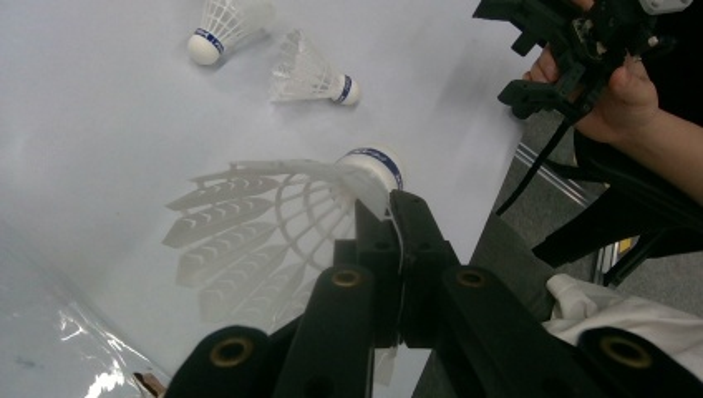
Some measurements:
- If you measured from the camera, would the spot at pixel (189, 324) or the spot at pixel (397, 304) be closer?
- Weighing the spot at pixel (189, 324) against the spot at pixel (397, 304) for camera distance, the nearer is the spot at pixel (397, 304).
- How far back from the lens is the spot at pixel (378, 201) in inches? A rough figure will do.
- From the viewpoint of this photo, the spot at pixel (378, 201) is 5 inches away.
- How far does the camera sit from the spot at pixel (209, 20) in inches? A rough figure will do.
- The camera depth at the spot at pixel (209, 20) is 12 inches.
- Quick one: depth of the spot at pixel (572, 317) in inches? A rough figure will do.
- The depth of the spot at pixel (572, 317) is 18 inches.
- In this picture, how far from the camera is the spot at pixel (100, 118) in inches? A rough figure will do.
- The photo places the spot at pixel (100, 118) at a depth of 11 inches.
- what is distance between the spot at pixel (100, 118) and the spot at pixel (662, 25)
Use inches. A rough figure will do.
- The segment joining the spot at pixel (100, 118) and the spot at pixel (662, 25) has a length of 18 inches.
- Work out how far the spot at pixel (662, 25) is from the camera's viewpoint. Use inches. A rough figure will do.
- The range from the camera to the spot at pixel (662, 25) is 12 inches.
